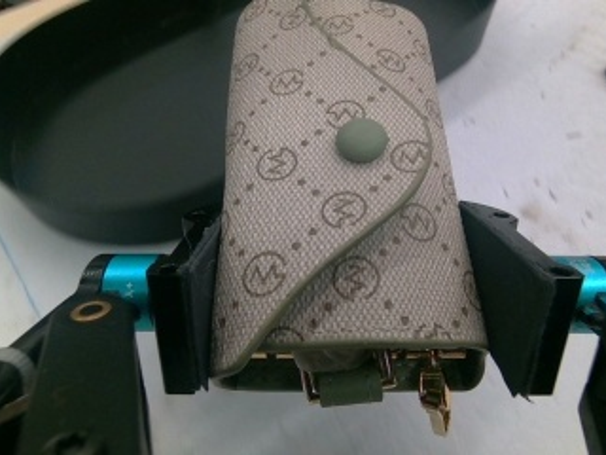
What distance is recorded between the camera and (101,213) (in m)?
0.154

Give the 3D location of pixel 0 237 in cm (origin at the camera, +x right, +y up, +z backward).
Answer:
(-13.3, -0.5, -18.2)

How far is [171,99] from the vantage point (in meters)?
0.226

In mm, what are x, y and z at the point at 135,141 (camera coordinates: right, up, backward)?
(-85, 44, -210)

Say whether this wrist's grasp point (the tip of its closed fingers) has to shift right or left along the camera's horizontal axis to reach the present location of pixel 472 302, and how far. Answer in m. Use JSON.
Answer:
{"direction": "right", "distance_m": 0.023}

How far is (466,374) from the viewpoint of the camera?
0.084 metres

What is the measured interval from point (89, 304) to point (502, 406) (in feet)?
0.439

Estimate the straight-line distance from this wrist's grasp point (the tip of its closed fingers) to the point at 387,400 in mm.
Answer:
61

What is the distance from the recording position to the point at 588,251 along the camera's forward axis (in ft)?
0.555

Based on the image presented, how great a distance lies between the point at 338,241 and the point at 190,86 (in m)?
0.190

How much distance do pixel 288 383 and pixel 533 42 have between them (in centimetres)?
26.5

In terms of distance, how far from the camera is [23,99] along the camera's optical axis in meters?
0.217

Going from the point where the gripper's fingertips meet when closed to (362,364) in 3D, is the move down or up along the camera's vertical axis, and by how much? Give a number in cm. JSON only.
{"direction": "down", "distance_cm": 1.9}

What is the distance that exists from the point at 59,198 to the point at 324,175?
0.527 feet

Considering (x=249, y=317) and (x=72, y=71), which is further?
(x=72, y=71)

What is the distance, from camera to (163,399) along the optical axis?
5.57 inches

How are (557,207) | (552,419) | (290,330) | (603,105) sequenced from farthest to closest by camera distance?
(603,105), (557,207), (552,419), (290,330)

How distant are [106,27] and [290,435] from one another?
23.6cm

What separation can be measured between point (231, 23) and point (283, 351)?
0.806ft

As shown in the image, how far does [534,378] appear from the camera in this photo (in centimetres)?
7.2

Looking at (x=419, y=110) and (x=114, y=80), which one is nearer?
(x=419, y=110)

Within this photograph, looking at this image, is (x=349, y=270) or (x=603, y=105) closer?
(x=349, y=270)

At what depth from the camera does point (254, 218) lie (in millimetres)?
80

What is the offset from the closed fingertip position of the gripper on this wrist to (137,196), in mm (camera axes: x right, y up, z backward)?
(-87, 22, -77)

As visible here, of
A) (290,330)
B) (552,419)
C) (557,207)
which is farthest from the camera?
(557,207)

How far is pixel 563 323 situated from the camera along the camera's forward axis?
67 mm

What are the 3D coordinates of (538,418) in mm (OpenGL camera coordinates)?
(79, -64, -135)
